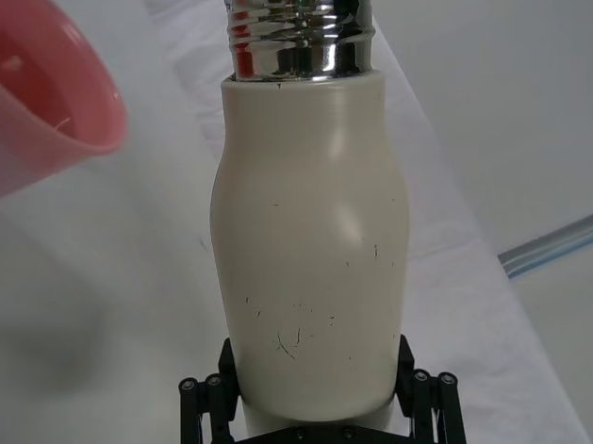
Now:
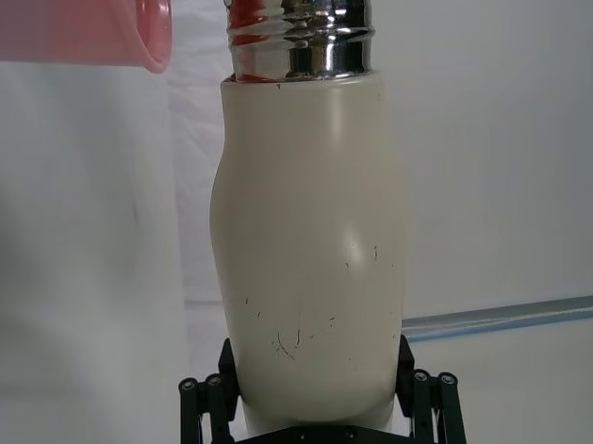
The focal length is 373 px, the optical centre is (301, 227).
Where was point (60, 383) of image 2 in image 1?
[177, 397]
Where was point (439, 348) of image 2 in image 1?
[562, 267]
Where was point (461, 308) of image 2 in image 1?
[573, 218]
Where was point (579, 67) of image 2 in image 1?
out of view
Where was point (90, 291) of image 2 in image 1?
[179, 320]
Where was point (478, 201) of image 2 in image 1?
[552, 96]
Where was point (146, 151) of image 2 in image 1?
[196, 186]
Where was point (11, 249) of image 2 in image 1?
[100, 308]
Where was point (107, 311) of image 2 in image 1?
[202, 331]
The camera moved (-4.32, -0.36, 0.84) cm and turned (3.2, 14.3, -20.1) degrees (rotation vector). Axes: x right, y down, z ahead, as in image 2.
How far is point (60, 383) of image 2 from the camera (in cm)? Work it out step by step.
Match in image 1: (177, 397)
Lens distortion: small
Without the rotation = (177, 397) rotated by (-3.2, -14.3, 20.1) degrees = (-10, 369)
Parallax in x = -10 - 60 = -70 px
Pixels from centre = -10 - 301 = -311 px
Depth = (focal length × move right - pixels from centre × move ahead) / parallax = (373 × (-4.32) - (-311) × 0.84) / (-70) = (-1611.36 - (-261.24)) / (-70) = -1350.12 / (-70) = 19.3 cm
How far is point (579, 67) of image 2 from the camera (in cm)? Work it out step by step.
Match in image 1: out of view, so can't triangulate
Depth by eye ≈ 74.3 cm
